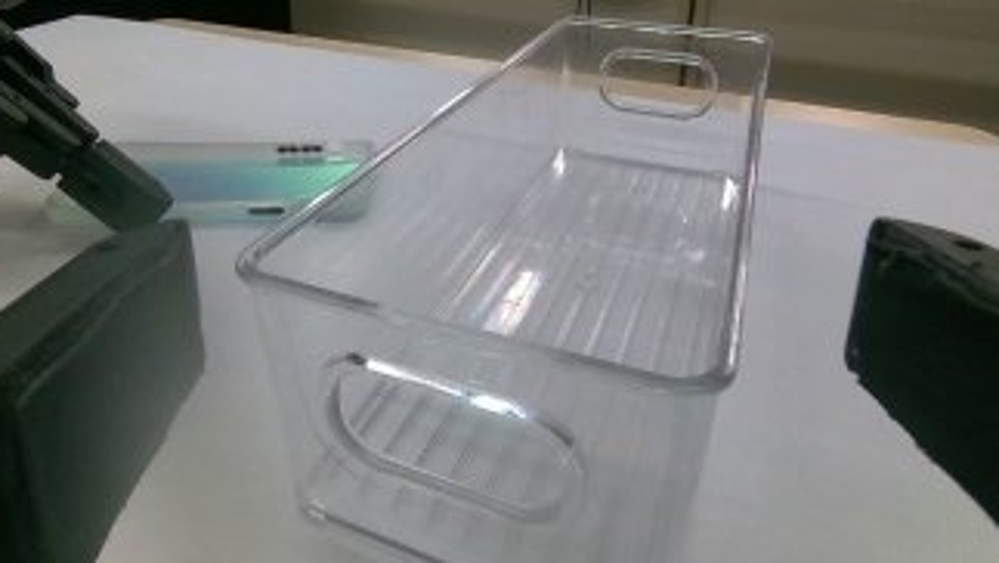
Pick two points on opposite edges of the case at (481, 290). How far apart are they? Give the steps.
True span ≈ 9.8 cm
Edge pixels: (238, 269), (741, 314)
Apparent span = √((741 − 238)² + (314 − 269)²) = 505 px
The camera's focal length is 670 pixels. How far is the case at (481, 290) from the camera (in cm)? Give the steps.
Distance = focal length × true span ÷ apparent span = 670 × 9.8 ÷ 505 = 13.0 cm
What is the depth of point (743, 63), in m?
0.32
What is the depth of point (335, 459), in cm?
15.7
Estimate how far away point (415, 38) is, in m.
1.71
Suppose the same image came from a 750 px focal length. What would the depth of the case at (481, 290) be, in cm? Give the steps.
Distance = focal length × true span ÷ apparent span = 750 × 9.8 ÷ 505 = 14.6 cm
